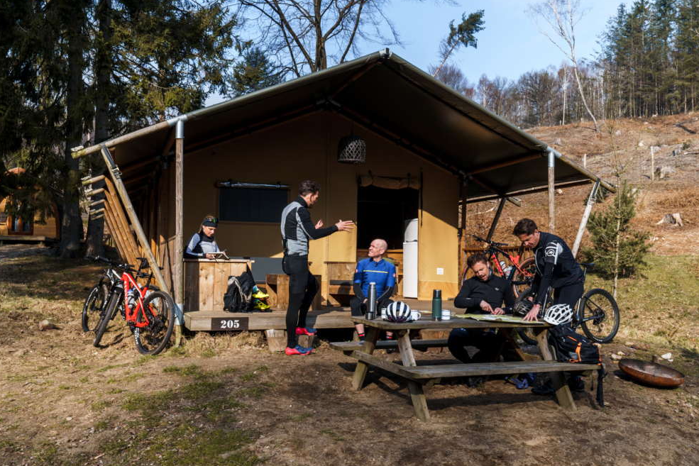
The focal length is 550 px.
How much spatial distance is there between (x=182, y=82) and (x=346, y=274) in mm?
7072

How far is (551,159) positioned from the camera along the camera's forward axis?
6.83 m

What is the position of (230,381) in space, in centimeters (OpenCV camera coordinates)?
(-100, 125, 461)

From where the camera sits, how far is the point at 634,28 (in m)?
37.3

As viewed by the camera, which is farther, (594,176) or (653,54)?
(653,54)

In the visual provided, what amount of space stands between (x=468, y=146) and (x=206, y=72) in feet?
23.4

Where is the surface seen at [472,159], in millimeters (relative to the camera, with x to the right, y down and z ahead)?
(1918, -1153, 8560)

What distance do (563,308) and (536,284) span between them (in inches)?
27.7

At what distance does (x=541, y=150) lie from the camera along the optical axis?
22.9 feet

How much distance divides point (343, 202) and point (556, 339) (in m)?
4.52

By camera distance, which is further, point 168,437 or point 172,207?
point 172,207

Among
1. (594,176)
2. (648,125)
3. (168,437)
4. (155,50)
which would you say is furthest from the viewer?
(648,125)

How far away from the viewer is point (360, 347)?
4601mm

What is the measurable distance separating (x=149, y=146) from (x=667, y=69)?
38627 millimetres

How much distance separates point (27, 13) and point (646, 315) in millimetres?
11229

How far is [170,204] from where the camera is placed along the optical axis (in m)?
7.85

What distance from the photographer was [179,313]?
579cm

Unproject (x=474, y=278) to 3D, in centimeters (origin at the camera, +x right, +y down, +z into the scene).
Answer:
(113, 41, 494)

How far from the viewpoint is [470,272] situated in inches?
356

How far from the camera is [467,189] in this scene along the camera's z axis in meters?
9.76

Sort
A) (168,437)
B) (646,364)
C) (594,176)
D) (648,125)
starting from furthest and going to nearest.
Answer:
(648,125) → (594,176) → (646,364) → (168,437)

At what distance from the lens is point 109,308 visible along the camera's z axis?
602 centimetres

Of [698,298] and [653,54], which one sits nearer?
[698,298]
